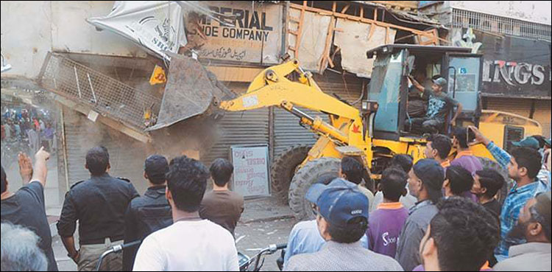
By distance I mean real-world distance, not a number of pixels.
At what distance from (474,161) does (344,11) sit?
229 inches

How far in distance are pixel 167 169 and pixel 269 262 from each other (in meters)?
2.28

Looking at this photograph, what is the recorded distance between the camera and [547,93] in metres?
11.2

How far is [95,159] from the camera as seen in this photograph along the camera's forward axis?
9.62 feet

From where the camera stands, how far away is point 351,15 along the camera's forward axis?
950 centimetres

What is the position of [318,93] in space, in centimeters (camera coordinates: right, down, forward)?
(64, -64, 648)

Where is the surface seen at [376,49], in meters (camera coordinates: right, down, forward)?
(1.55, -1.34, 6.56)

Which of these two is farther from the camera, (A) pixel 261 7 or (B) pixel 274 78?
(A) pixel 261 7

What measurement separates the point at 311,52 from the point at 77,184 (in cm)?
671

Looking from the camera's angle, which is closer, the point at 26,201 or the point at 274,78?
the point at 26,201

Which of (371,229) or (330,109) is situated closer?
(371,229)

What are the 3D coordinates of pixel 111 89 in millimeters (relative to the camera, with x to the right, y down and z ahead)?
(-2411, -680, 6250)

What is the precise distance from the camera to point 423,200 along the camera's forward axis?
2.79 meters

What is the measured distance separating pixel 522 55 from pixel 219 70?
7589mm

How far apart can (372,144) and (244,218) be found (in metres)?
2.38

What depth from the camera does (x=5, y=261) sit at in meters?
1.77

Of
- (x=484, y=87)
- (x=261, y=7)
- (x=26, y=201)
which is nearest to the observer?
(x=26, y=201)

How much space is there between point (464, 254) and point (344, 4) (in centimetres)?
841

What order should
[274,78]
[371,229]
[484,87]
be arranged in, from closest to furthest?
[371,229] → [274,78] → [484,87]

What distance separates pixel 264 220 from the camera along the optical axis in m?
6.89

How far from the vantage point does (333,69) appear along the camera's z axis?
945 centimetres

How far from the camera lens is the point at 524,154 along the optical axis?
10.1 ft

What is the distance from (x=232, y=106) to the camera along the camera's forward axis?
6.09 meters
